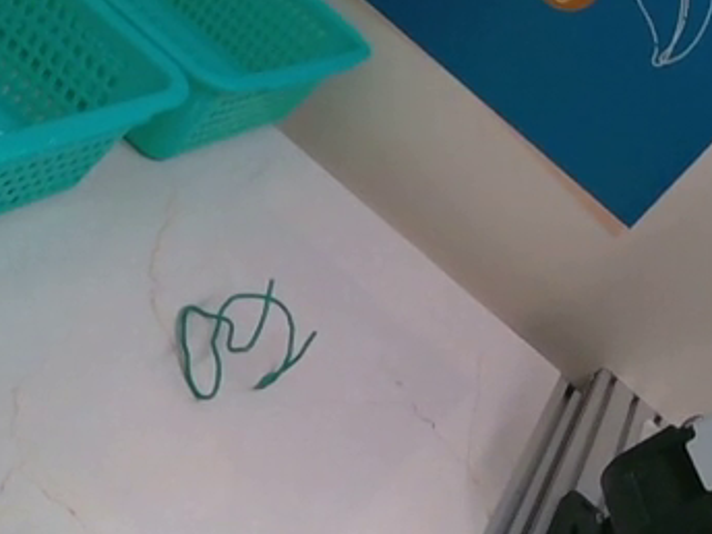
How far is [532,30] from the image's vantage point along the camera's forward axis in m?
0.732

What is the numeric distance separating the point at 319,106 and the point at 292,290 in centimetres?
28.7

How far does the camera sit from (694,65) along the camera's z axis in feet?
2.237

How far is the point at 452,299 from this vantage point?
0.739 m

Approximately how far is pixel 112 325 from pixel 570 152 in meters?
0.447

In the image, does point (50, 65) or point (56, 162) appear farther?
point (50, 65)

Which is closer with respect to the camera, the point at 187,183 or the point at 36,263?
the point at 36,263

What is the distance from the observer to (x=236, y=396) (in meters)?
0.514

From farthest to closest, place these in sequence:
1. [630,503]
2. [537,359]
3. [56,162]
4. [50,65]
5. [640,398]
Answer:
1. [640,398]
2. [537,359]
3. [50,65]
4. [56,162]
5. [630,503]

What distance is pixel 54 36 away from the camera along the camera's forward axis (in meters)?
0.565

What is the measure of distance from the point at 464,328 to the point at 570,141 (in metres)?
0.199

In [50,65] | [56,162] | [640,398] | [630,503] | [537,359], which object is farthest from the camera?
[640,398]

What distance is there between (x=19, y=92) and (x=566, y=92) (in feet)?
1.465

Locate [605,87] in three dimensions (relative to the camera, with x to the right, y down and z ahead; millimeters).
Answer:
(221, -157, 720)

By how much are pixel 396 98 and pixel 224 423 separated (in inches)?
16.67

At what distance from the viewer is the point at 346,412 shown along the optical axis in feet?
1.823

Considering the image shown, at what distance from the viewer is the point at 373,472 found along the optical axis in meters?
0.527

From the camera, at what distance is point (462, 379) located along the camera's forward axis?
656 millimetres

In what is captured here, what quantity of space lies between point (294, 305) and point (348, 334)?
0.047 m

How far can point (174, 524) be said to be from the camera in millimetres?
425

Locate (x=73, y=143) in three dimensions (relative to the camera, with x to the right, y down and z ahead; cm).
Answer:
(-14.9, -6.4, 44.9)

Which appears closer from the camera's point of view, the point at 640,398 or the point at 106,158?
the point at 106,158

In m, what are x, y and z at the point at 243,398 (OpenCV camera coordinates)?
(-0.071, 0.084, 0.516)
